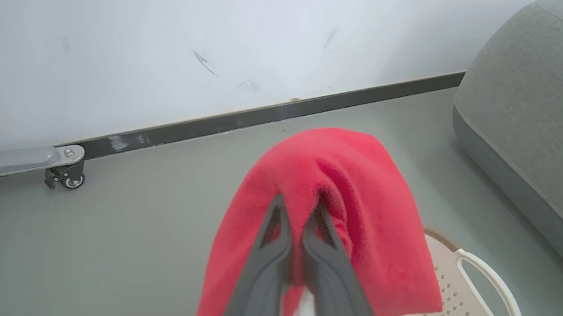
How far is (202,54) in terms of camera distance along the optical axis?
0.573 metres

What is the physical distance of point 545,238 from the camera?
0.503 m

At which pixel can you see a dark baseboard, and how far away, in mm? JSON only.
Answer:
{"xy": [277, 115], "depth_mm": 732}

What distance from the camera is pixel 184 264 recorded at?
501mm

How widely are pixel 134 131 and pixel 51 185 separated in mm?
171

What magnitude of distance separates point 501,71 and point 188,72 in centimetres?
54.6

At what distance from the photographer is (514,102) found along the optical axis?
0.472 metres

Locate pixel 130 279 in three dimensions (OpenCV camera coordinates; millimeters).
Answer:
(-230, 186, 484)

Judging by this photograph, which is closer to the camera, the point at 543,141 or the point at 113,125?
the point at 543,141

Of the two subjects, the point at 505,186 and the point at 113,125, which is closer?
the point at 505,186

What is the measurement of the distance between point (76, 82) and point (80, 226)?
0.802 feet

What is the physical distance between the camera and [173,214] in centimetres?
56.3

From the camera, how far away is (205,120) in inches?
26.76

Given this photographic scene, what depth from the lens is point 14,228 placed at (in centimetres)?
54.1

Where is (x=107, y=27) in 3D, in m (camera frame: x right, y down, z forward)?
(-0.269, -0.204, 0.493)

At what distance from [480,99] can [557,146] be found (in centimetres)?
15.3

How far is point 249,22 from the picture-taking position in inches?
21.88

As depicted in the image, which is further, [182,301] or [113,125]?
[113,125]

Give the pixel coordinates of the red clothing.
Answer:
[359, 205]

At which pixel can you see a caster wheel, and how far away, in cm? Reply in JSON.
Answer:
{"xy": [65, 176], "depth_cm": 57.3}
